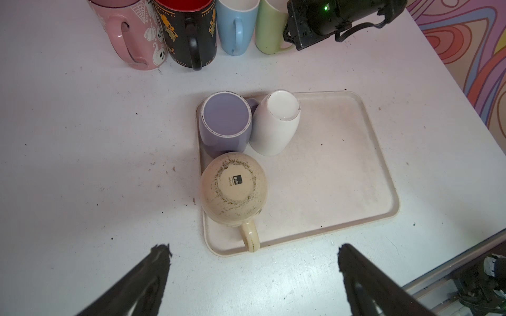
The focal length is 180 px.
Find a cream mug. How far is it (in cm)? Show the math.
Pixel: (232, 190)
Edges: (199, 195), (264, 205)
Size in pixels = sqrt((264 - 199)^2 + (205 - 195)^2) = 66 px
Actual size: about 8.7 cm
Distance from the camera = focal length * actual size / size in pixels = 180 * 8.7 / 66 = 23.7 cm
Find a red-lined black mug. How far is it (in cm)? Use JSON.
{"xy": [187, 16], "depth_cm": 28.3}
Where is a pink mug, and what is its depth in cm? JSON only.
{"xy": [127, 18], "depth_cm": 26.1}
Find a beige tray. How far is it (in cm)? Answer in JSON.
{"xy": [332, 190], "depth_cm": 34.6}
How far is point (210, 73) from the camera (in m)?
0.384
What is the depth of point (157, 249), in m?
0.089
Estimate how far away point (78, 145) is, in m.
0.294
